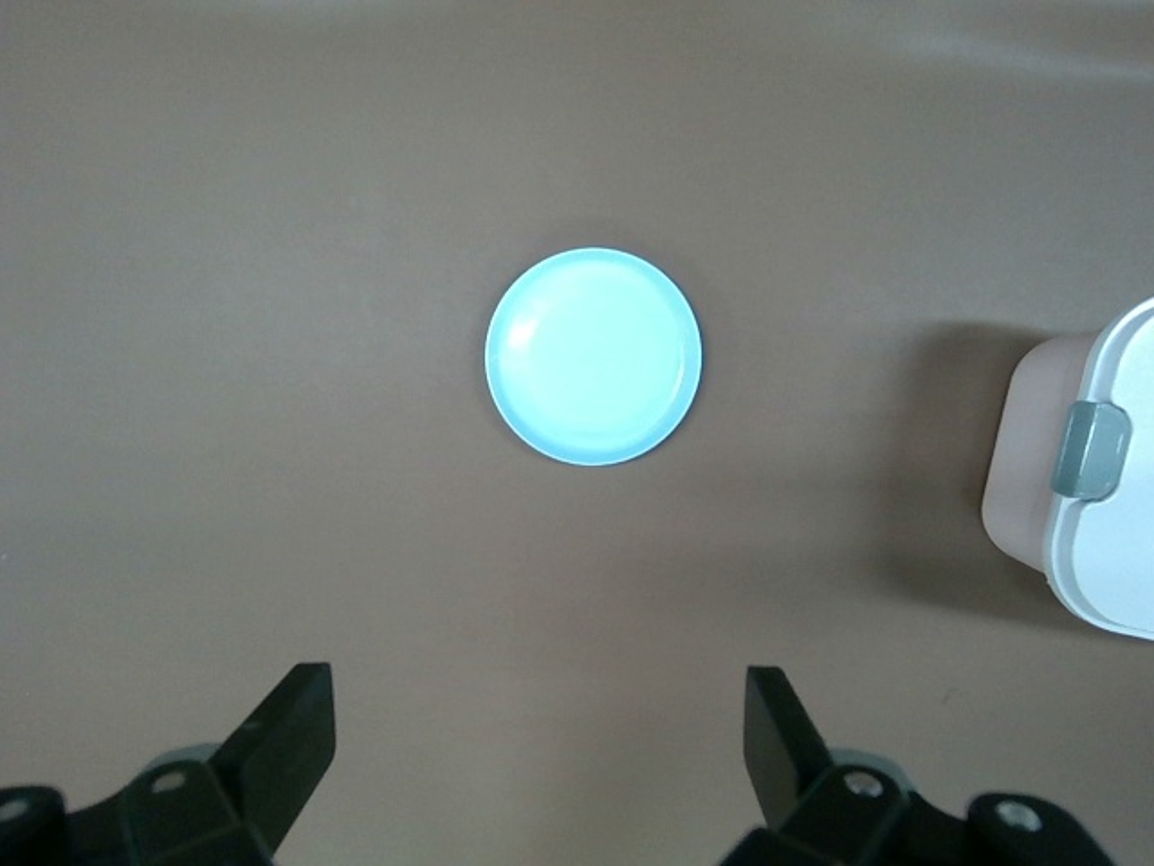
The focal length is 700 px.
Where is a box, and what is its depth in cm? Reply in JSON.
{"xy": [1082, 488], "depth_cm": 46.3}
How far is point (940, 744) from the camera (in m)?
0.646
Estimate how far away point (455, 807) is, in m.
0.660
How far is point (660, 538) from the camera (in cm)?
63.4
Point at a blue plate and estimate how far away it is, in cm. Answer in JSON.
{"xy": [592, 356], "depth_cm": 61.6}
